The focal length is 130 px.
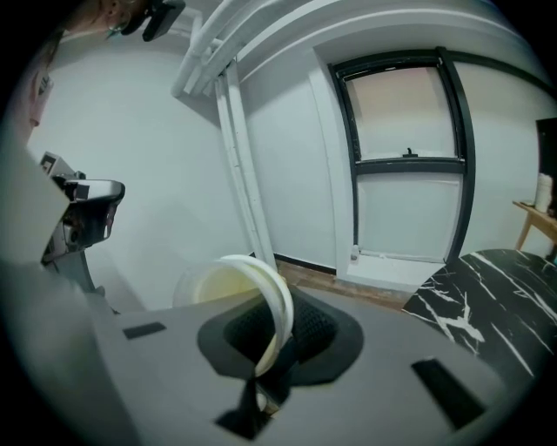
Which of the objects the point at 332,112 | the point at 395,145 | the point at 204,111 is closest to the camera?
the point at 332,112

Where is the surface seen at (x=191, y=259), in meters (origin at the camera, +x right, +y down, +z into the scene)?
(-0.872, 0.347, 1.058)

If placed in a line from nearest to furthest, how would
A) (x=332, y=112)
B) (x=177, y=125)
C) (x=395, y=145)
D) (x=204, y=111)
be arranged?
(x=332, y=112)
(x=395, y=145)
(x=177, y=125)
(x=204, y=111)

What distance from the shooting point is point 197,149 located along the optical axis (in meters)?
1.026

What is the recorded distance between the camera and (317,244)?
3.604ft

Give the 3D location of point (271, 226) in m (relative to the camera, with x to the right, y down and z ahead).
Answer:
(-0.140, 0.052, 1.356)

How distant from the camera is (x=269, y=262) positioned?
122.1 centimetres

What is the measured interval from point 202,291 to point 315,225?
3.242 ft

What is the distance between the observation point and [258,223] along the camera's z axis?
1.078m

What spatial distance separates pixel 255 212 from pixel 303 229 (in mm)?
425

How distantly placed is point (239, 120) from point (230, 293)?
1.113m

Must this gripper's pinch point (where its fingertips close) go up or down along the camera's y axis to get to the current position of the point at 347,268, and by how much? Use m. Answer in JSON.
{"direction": "down", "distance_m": 0.332}

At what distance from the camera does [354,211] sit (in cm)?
104.8

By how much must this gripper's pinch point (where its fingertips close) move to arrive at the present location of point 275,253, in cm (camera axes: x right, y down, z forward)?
(-9.9, 31.5, 138.4)

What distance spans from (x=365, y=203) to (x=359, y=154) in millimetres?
402

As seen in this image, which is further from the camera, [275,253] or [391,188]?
[275,253]

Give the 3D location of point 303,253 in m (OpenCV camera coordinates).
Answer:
(0.178, 0.299, 1.242)

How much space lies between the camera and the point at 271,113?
863 mm

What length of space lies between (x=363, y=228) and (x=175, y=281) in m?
1.779

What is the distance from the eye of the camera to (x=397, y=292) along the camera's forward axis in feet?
2.446

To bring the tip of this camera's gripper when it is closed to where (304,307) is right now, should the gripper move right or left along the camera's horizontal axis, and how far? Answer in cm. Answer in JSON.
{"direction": "right", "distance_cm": 2.0}

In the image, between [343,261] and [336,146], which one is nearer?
[336,146]

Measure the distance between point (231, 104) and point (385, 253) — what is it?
1.807m

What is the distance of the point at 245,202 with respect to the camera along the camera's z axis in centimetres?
110.1

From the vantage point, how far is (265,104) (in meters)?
0.857

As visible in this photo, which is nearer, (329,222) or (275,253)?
(329,222)

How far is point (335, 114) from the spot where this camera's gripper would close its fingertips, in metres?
0.949
